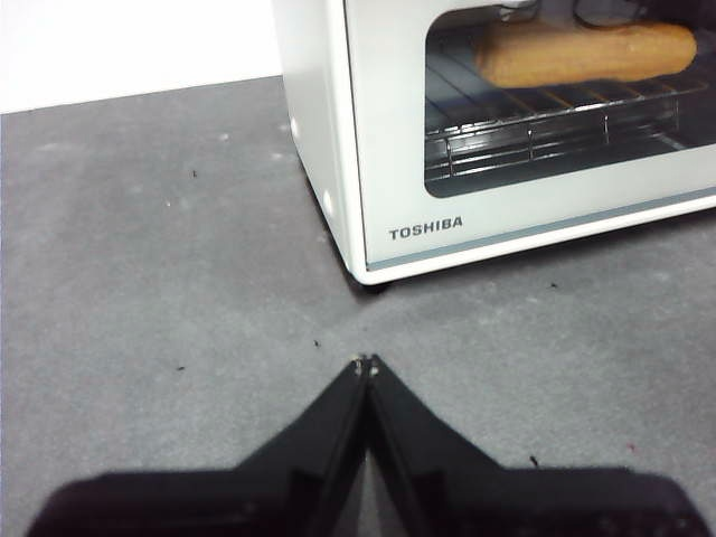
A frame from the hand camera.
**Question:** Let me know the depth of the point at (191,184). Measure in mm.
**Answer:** 440

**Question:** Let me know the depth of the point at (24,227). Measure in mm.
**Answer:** 396

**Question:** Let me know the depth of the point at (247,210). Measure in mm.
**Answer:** 397

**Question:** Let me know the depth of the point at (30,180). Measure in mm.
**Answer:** 463

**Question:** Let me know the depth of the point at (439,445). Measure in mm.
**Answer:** 84

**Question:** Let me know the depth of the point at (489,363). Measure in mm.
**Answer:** 258

